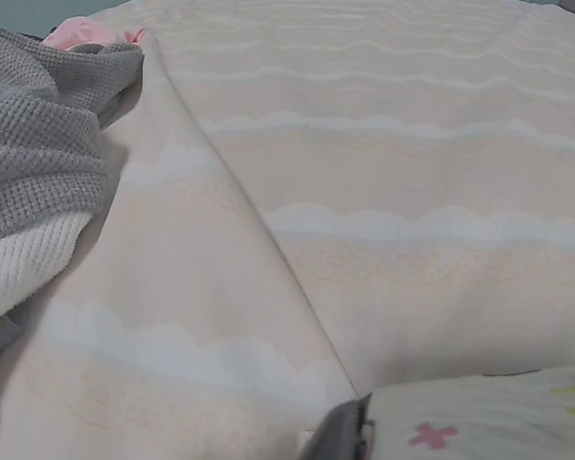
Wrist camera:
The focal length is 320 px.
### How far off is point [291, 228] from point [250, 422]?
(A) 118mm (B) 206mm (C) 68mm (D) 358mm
(C) 68mm

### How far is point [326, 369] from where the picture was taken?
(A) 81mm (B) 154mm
(A) 81mm

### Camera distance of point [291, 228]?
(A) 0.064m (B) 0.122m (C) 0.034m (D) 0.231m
(B) 0.122m

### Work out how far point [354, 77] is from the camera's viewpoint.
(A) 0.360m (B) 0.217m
(B) 0.217m

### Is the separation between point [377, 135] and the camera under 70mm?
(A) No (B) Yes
(A) No

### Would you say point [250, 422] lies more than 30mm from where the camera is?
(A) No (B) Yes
(B) Yes

